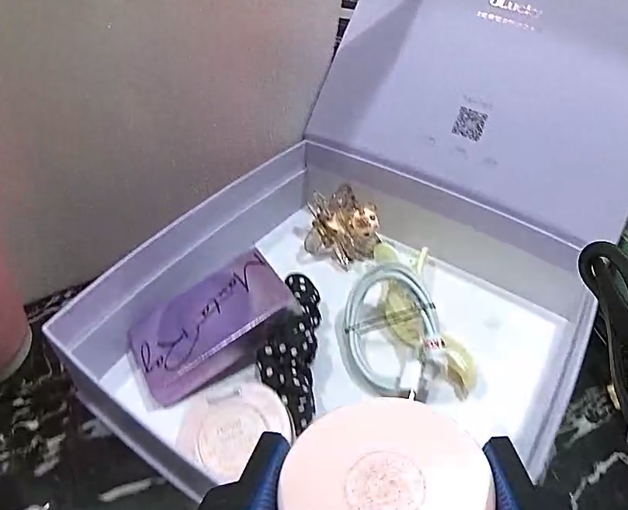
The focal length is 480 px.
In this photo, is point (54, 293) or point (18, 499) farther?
point (54, 293)

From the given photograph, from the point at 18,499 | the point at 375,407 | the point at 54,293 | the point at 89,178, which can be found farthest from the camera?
the point at 54,293

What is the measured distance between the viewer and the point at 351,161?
12.79 inches

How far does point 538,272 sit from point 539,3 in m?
0.180

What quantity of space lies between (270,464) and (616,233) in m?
0.241

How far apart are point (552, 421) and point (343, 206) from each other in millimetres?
197

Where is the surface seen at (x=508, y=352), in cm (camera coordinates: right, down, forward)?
(11.5, 5.6, 26.0)

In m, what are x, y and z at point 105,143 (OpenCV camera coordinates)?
(-0.128, -0.070, 0.266)

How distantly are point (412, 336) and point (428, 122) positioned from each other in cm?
13.8

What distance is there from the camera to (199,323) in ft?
0.803

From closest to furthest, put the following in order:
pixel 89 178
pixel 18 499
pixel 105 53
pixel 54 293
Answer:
pixel 18 499 < pixel 105 53 < pixel 89 178 < pixel 54 293

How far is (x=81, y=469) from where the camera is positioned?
8.21 inches

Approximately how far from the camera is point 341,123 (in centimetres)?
32.6

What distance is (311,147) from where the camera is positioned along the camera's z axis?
0.339 m

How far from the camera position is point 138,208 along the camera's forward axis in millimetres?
301

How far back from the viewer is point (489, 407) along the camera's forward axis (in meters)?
0.233

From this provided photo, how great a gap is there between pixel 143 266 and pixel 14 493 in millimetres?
146

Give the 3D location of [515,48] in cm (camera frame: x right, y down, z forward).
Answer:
(12.1, -13.6, 26.4)

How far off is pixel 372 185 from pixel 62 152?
8.02 inches

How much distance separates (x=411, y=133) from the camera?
11.82 inches

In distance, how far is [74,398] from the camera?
242 millimetres

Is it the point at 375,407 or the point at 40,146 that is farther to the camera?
the point at 40,146

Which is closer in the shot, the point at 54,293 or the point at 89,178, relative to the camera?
the point at 89,178
